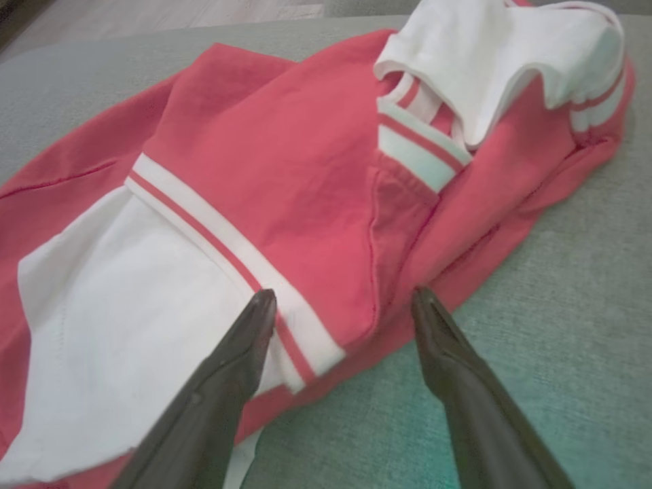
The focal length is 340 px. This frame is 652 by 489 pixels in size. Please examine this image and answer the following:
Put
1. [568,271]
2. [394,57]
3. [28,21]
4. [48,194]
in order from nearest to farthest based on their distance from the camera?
[568,271] < [394,57] < [48,194] < [28,21]

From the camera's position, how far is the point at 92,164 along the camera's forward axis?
20.1 cm

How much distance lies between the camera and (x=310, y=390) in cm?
11.5

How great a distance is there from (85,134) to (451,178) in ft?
0.67

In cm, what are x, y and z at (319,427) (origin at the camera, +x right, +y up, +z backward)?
(-0.2, -6.6, -11.5)

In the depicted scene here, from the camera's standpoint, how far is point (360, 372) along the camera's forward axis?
4.73 inches

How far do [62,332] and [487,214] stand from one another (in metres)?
0.18

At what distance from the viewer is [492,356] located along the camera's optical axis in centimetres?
11.2

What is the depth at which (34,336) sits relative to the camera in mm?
147

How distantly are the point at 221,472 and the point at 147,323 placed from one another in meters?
0.08

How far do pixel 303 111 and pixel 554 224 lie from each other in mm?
118

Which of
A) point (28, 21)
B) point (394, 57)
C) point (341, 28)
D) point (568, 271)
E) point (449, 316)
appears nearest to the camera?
point (449, 316)

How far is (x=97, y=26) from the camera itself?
4.632ft

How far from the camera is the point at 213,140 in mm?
170

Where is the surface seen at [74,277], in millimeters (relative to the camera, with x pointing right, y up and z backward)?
(-115, -15, -154)

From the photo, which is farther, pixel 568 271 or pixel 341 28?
pixel 341 28

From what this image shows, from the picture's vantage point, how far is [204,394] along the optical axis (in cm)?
6.8

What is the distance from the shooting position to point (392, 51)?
147mm

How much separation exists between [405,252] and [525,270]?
49mm

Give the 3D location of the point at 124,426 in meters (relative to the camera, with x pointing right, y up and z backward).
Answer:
(-0.069, -0.063, -0.111)

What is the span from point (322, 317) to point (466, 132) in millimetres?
88

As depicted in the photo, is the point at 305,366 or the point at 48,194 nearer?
the point at 305,366

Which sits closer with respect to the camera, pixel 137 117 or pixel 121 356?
pixel 121 356
